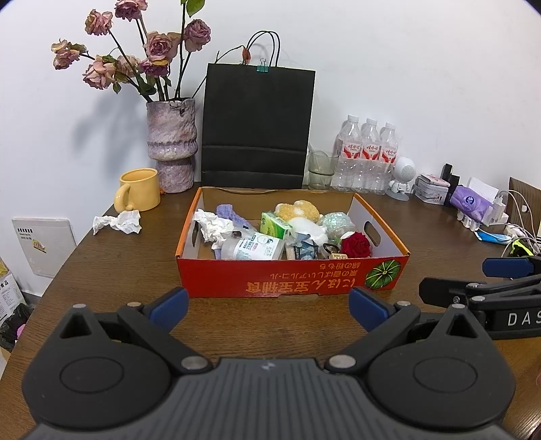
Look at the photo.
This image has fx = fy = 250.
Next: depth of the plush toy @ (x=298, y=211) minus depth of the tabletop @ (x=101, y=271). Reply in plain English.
From the camera, the plush toy @ (x=298, y=211) is more distant than the tabletop @ (x=101, y=271) by 10.7cm.

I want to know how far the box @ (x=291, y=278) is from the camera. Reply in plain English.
The camera sees the box @ (x=291, y=278) at a depth of 32.7cm.

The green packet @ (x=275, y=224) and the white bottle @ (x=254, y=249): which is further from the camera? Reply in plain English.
Checking the green packet @ (x=275, y=224) against the white bottle @ (x=254, y=249), the farther from the camera turns out to be the green packet.

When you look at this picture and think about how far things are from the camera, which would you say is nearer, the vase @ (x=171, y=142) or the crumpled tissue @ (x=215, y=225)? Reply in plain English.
Looking at the vase @ (x=171, y=142) and the crumpled tissue @ (x=215, y=225), the camera sits closer to the crumpled tissue.

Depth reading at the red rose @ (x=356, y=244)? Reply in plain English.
By my estimate, the red rose @ (x=356, y=244) is 41.9cm from the camera.

